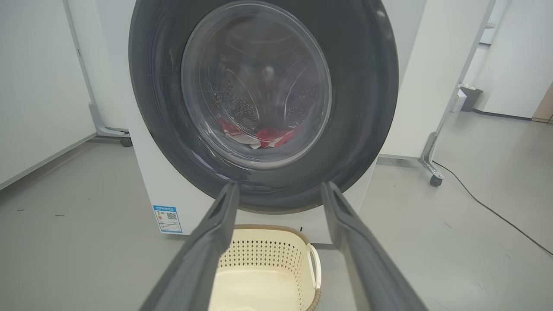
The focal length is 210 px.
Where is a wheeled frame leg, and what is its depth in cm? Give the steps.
Location: (436, 178)
Edge pixels: (426, 142), (434, 186)
Size in pixels = sqrt((434 - 426)^2 + (186 - 142)^2) = 45 px
Real size: about 22.0 cm
Depth = focal length * real size / size in pixels = 210 * 22.0 / 45 = 102.7 cm
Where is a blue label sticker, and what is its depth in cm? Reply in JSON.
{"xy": [166, 213], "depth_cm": 55.8}
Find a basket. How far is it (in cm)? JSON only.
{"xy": [268, 280], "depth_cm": 51.4}
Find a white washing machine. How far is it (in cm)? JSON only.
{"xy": [256, 79], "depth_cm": 45.6}
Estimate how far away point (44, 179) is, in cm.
79.8
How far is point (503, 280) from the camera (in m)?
0.566
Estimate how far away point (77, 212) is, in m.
0.669
